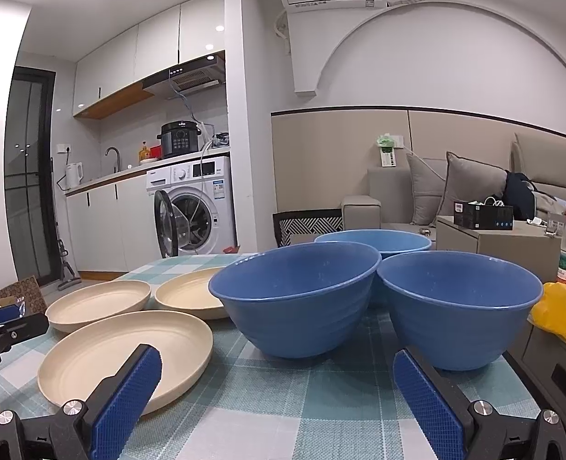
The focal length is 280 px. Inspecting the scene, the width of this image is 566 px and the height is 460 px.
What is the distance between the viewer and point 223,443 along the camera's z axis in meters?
0.150

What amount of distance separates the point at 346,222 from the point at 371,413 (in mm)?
1168

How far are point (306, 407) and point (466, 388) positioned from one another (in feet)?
0.460

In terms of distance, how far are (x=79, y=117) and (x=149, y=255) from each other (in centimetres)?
180.5

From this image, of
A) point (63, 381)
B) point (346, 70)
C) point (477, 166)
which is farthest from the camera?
point (346, 70)

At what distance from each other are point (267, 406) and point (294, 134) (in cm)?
206.7

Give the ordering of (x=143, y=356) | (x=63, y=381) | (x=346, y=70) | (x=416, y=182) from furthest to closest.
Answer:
(x=346, y=70), (x=416, y=182), (x=63, y=381), (x=143, y=356)

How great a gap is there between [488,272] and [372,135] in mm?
1874

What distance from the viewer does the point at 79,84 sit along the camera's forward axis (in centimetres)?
206.6

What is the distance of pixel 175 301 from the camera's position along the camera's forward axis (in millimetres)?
417

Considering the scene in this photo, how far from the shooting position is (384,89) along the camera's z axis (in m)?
1.865

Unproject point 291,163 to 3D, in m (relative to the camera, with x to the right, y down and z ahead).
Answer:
(0.063, -0.509, 2.106)

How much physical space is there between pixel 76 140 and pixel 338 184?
257.7 cm

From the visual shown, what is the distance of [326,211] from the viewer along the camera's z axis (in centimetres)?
207.1

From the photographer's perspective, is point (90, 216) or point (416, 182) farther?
point (90, 216)

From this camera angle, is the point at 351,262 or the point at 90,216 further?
the point at 90,216

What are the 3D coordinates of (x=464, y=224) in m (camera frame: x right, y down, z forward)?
(0.549, -0.034, 0.730)

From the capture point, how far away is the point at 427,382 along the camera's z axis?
0.076m

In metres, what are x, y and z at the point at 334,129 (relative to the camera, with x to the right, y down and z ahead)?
(0.378, -0.749, 1.986)

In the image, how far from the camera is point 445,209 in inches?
56.58

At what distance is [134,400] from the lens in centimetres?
7.3

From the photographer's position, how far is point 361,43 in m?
1.843

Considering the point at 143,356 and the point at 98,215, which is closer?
the point at 143,356
